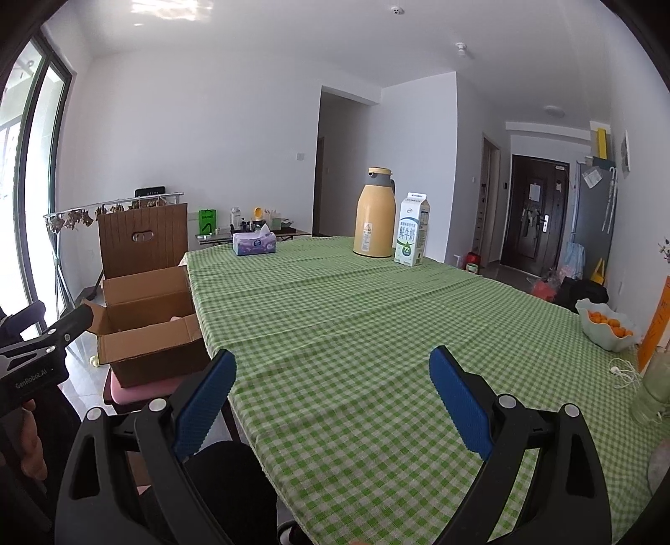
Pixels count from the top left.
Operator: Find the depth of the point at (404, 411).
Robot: approx. 251 millimeters
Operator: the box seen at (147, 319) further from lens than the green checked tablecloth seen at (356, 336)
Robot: yes
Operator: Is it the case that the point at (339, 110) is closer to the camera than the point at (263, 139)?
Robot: no
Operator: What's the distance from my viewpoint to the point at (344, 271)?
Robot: approx. 711 millimeters
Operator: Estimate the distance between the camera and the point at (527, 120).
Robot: approx. 2835 millimeters
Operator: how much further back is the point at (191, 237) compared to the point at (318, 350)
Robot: approx. 2123 millimeters
